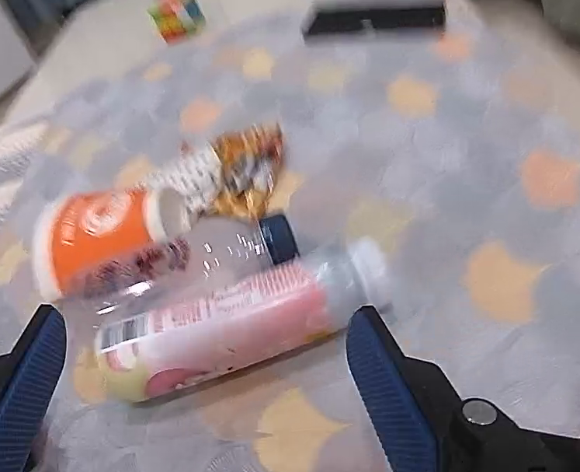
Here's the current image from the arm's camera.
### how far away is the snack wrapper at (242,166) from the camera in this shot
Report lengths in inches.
14.8

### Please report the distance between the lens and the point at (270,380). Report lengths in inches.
10.5

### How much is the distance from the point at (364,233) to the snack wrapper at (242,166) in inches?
4.6

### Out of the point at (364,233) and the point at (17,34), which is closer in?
point at (364,233)

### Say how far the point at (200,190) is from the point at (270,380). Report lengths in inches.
6.6

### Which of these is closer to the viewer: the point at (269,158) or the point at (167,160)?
point at (269,158)

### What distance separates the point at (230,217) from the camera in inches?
14.0

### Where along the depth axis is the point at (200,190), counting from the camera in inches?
14.5

